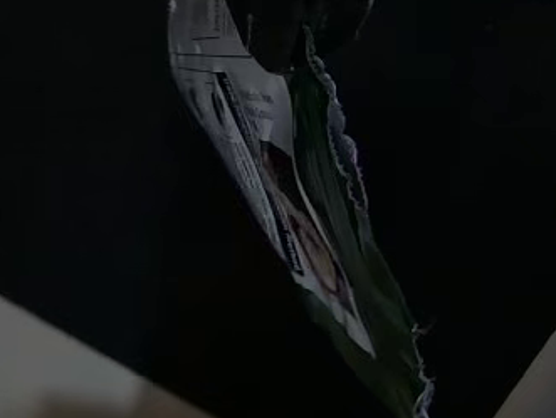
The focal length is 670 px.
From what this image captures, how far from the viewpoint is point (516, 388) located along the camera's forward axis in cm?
80.0

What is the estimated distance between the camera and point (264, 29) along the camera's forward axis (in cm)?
8.7

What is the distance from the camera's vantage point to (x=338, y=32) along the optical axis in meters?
0.090

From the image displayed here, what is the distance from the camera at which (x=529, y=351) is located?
0.786 metres

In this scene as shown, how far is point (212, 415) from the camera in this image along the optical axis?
771mm

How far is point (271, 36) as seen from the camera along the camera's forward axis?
8.8 cm

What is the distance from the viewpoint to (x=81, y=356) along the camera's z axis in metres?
0.729

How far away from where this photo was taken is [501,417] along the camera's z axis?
0.811 meters

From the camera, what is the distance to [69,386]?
2.426 feet
